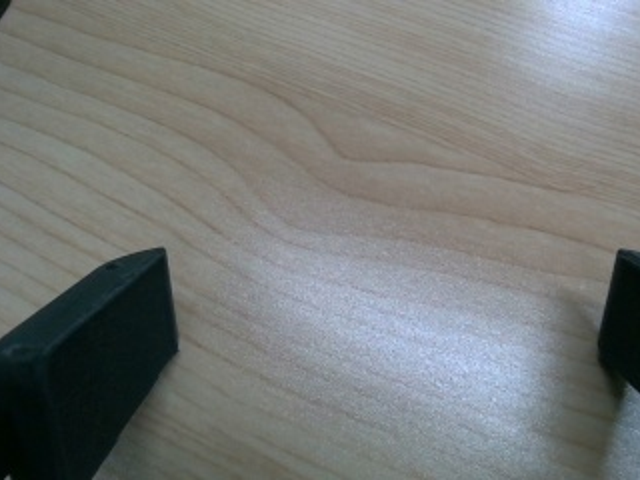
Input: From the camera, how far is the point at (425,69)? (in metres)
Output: About 0.132 metres
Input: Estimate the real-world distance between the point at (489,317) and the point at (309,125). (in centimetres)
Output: About 7.1 centimetres
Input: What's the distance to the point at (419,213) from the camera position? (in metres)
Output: About 0.111 metres
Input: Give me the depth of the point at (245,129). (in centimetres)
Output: About 12.6 centimetres
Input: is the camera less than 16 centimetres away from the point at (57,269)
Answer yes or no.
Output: Yes
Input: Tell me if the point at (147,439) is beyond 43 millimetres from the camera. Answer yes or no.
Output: Yes
